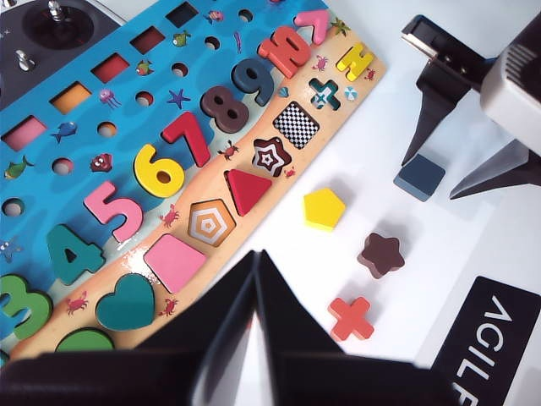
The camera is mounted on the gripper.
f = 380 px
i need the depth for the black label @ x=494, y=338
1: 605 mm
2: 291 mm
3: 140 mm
2: 291 mm
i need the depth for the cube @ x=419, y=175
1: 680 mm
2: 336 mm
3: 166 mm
2: 336 mm
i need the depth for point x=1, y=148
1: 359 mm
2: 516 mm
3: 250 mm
3: 250 mm
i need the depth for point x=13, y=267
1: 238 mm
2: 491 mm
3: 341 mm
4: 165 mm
1: 238 mm
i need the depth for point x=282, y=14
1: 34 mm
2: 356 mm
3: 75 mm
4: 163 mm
2: 356 mm
